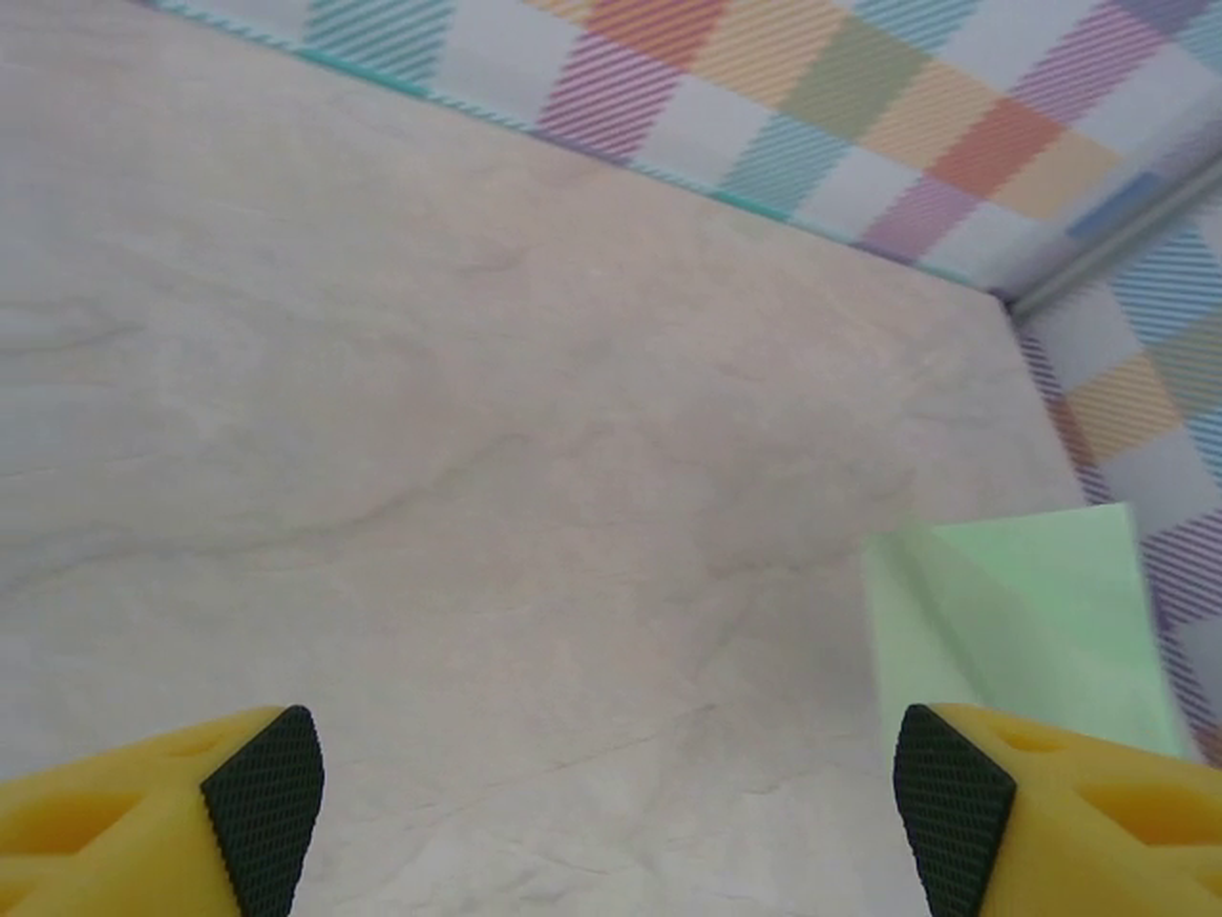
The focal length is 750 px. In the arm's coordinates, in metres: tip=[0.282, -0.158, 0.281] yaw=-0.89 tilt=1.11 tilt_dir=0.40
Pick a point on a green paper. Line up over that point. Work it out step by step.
Green paper: pixel (1016, 616)
Going straight down, the gripper lands at: (274, 887)
Offset right in the image ≈ 0.205 m
Offset up in the image ≈ 0.077 m
Image right, in the arm's axes = (cos(yaw), sin(yaw)) = (cos(-0.89), sin(-0.89)) = (0.629, -0.777)
Image up, in the arm's axes = (-sin(yaw), cos(yaw)) = (0.777, 0.629)
Move = offset right · image right + offset up · image up = 0.205 · (0.629, -0.777) + 0.077 · (0.777, 0.629) = (0.189, -0.111) m
Goal = tip + move = (0.282, -0.158) + (0.189, -0.111) = (0.471, -0.269) m
Length of the move = √(0.189² + (-0.111)²) = 0.219 m
Lined up to begin with (within 0.02 m)? 0.219 ≥ 0.02, so no
